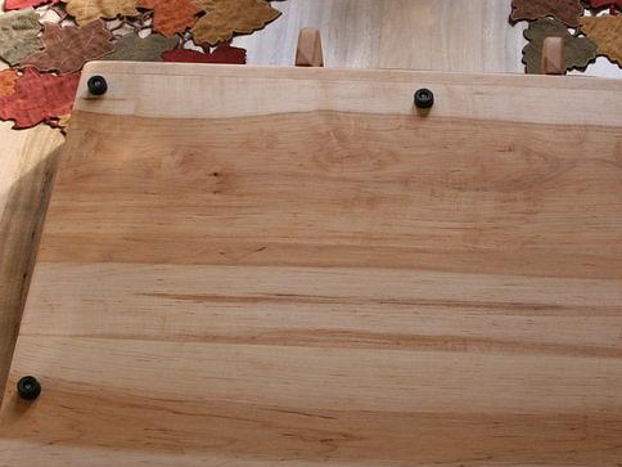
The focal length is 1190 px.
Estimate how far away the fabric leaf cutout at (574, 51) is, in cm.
160.0
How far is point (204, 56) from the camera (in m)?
1.60
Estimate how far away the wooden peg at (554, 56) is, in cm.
149.5
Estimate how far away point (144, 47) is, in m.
1.61
